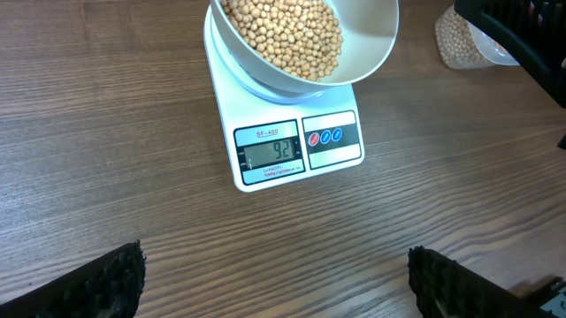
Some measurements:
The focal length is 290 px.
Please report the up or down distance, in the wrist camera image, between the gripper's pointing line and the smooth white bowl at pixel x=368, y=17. 0.075 m up.
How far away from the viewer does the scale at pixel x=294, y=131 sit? 0.293 m.
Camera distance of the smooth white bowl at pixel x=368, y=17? 0.278 m.
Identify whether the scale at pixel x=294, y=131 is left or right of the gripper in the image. Right.
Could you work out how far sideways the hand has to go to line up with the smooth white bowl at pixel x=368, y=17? 0.082 m to the right.
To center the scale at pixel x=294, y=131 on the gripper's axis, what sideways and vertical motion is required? 0.010 m to the right; 0.031 m down.
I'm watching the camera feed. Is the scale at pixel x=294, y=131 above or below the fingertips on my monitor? Above.
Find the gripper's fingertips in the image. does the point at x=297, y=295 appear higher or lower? Lower.
